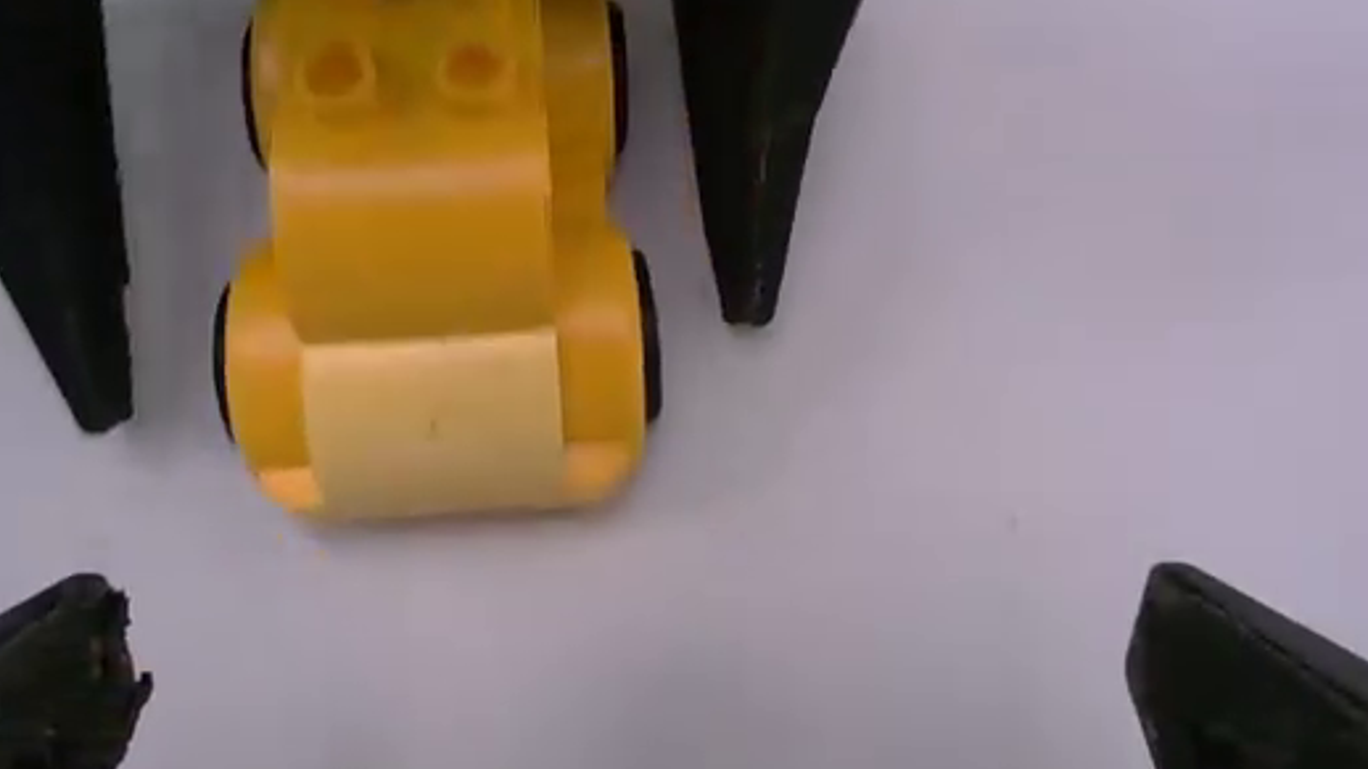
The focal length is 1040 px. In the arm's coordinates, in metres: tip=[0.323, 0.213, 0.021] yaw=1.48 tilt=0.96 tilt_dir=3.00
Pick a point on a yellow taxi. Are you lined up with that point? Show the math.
Yellow taxi: pixel (415, 233)
Going straight down, the gripper lands at: (602, 699)
Offset right in the image ~ -0.025 m
Offset up in the image ~ 0.046 m
Image right, in the arm's axes = (cos(yaw), sin(yaw)) = (cos(1.48), sin(1.48)) = (0.091, 0.996)
Image up, in the arm's axes = (-sin(yaw), cos(yaw)) = (-0.996, 0.091)
Move = offset right * image right + offset up * image up = -0.025 * (0.091, 0.996) + 0.046 * (-0.996, 0.091) = (-0.048, -0.021) m
Target = tip + move = (0.323, 0.213) + (-0.048, -0.021) = (0.275, 0.192) m
Length of the move = sqrt((-0.048)**2 + (-0.021)**2) = 0.052 m
Lined up (within 0.02 m)? 0.052 >= 0.02, so no
